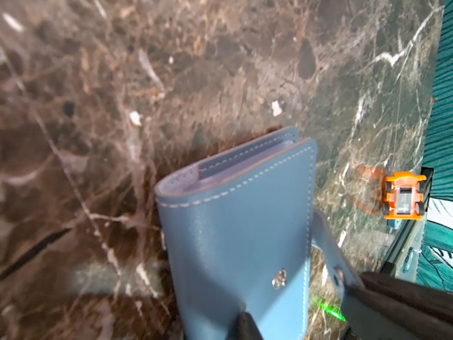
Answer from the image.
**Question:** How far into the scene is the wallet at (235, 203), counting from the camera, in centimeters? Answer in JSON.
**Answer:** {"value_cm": 7.7}

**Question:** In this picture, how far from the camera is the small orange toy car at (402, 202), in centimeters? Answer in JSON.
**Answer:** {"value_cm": 24.1}

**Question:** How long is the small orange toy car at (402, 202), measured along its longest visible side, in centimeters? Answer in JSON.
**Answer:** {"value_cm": 4.4}

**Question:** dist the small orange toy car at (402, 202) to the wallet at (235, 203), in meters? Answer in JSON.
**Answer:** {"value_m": 0.240}

